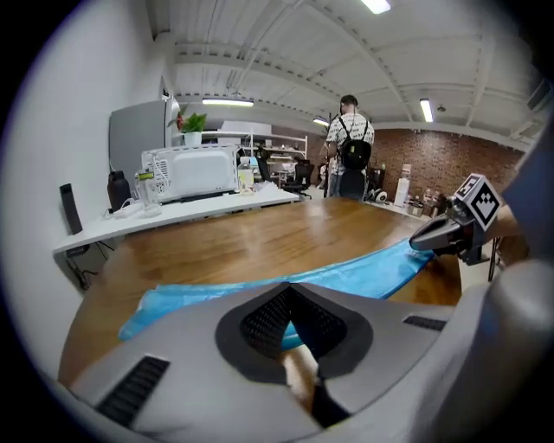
Operator: ok so the point at (304, 173) and the point at (292, 276), which one is further away from the camera in this shot
Format: JSON
Robot: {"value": "point at (304, 173)"}
Operator: ok so the point at (189, 233) and the point at (242, 142), which one is further away from the camera in this shot
Format: JSON
Robot: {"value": "point at (242, 142)"}
Operator: ok so the point at (233, 214) and the point at (293, 99), which one is further away from the camera in this shot
Format: JSON
Robot: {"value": "point at (293, 99)"}
Operator: Where along the depth axis is the point at (260, 248), counting from the camera in millimetres? Format: JSON
Robot: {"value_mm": 271}
Operator: If I drew a straight line from the point at (304, 173) to the point at (242, 142), how long would it be in millimetres? Format: JSON
Robot: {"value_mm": 2027}
Operator: So how far is the point at (293, 99) from the point at (260, 248) in millimetres? Format: JSON
Robot: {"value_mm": 3982}
Operator: What is the Euclidean distance between the point at (233, 214) and the point at (292, 276) in millimetres? Format: JSON
Robot: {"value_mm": 332}
